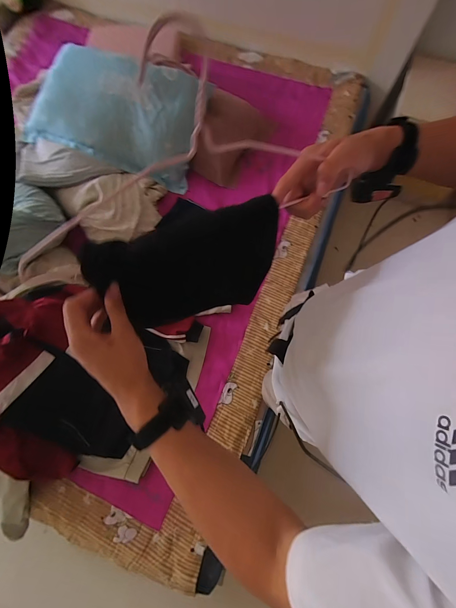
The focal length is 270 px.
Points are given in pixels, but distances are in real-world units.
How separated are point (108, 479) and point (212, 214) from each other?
3.513 feet

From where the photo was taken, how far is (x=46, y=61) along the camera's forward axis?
1413mm

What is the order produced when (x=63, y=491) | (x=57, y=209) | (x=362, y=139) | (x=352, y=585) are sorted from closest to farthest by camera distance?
(x=352, y=585) < (x=362, y=139) < (x=63, y=491) < (x=57, y=209)

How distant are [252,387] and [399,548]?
2.686 feet

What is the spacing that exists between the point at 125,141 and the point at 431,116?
1460mm

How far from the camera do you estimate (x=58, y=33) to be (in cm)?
139.6

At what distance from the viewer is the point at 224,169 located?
118.2 centimetres

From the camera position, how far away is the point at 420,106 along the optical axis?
1.344 metres

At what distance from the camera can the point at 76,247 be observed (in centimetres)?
107.7

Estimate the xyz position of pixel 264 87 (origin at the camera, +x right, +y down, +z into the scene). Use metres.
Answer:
(0.182, -1.087, 1.365)

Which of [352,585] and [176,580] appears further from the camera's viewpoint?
[176,580]

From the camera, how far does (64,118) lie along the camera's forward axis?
3.582 ft

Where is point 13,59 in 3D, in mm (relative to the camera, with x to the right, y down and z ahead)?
(-1075, -1227, 1365)

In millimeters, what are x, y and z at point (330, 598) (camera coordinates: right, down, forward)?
(73, 211, 196)

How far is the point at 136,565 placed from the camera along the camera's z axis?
33.13 inches

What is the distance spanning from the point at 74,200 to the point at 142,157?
333 mm

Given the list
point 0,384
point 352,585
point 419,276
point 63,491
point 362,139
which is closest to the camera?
point 352,585

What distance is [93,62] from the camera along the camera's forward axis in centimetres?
105.8

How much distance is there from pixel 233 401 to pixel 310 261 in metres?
0.642

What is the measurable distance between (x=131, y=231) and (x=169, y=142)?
41.2 cm

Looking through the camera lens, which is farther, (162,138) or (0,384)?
(162,138)

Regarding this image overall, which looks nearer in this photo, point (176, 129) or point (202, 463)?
point (202, 463)

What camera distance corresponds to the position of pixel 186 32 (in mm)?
1283
